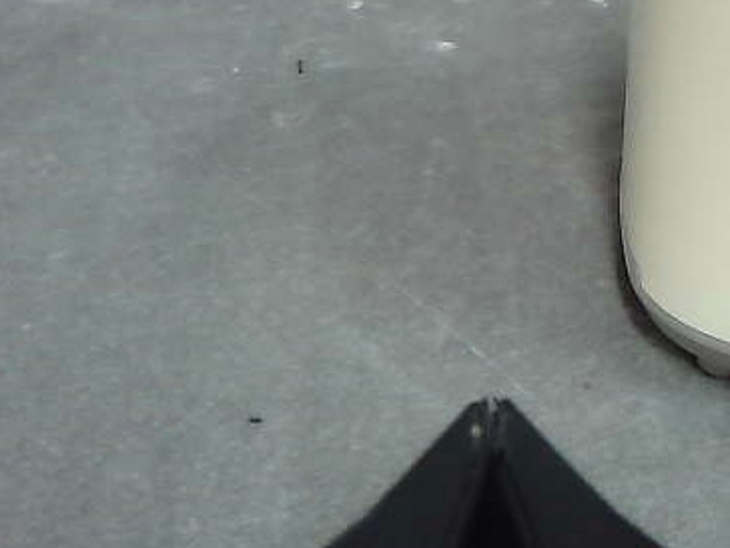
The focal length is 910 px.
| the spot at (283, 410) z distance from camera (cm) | 28.4 |
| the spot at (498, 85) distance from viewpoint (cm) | 43.7 |
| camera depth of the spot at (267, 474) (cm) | 26.5 |
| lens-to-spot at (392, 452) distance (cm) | 26.4 |
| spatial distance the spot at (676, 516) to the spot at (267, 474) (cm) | 11.3 |
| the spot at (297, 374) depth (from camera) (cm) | 29.6 |
